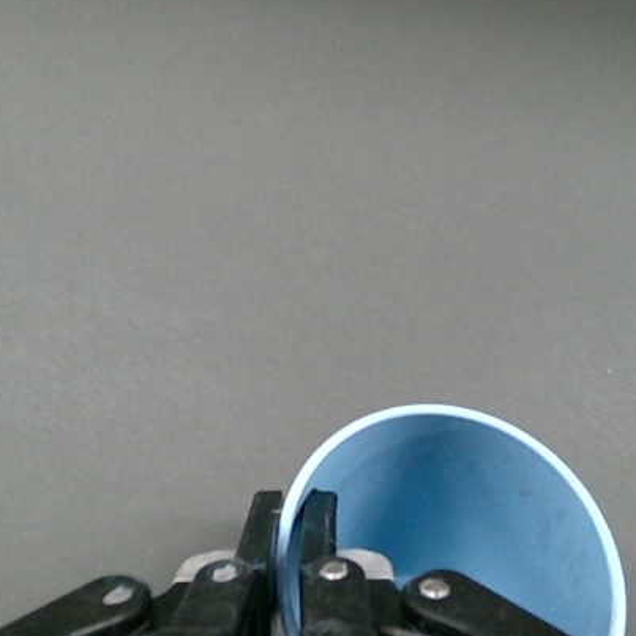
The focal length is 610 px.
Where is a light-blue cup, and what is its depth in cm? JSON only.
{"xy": [444, 486], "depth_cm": 18.2}
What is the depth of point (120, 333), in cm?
26.5
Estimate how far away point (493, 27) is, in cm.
34.0
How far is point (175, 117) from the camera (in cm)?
30.8
